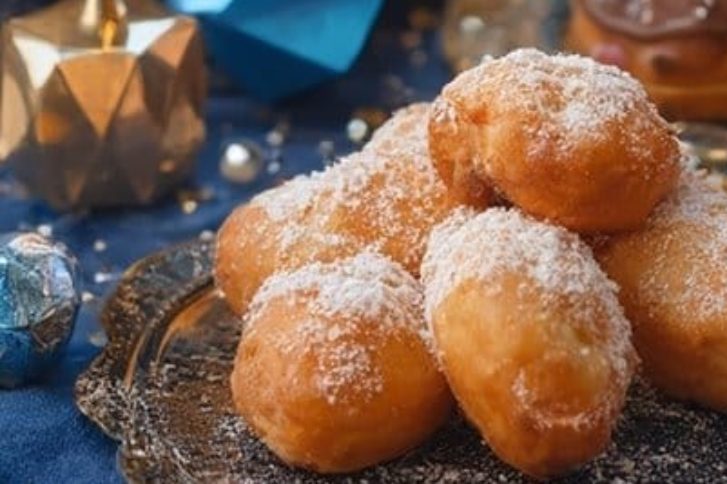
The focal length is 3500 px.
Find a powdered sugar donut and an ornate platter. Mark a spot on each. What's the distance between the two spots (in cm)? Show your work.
Powdered sugar donut: pixel (526, 338), depth ≈ 91.1 cm
Ornate platter: pixel (463, 481), depth ≈ 92.5 cm
Difference across the image ≈ 4.3 cm
Depth difference = 92.5 − 91.1 = 1.4 cm
Distance = √(difference across the image² + depth difference²) = √(4.3² + 1.4²) = 4.5 cm
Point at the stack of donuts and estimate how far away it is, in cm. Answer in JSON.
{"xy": [515, 278], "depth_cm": 92.0}
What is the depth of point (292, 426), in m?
0.919
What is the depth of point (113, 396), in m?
0.960
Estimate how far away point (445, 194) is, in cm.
98.0
